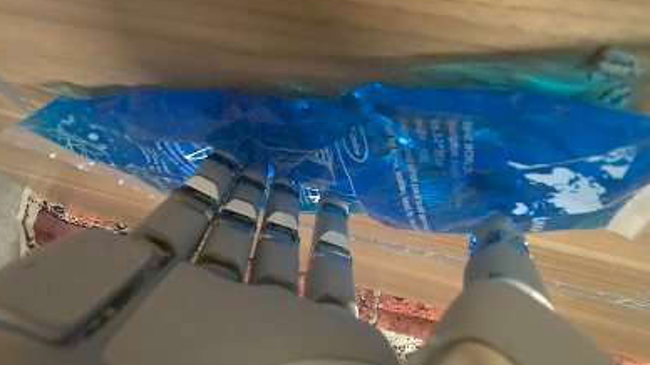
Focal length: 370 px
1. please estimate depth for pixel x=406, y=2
The camera is 3.7 inches from pixel x=406, y=2.
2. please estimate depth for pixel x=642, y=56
The camera is 3.5 inches from pixel x=642, y=56.
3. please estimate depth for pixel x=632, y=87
The camera is 3.8 inches from pixel x=632, y=87.
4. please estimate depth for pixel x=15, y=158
The camera is 13.3 inches from pixel x=15, y=158.
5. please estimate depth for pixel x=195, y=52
The camera is 5.1 inches from pixel x=195, y=52.
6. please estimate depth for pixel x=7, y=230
The camera is 18.7 inches from pixel x=7, y=230.
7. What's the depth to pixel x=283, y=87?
5.2 inches.
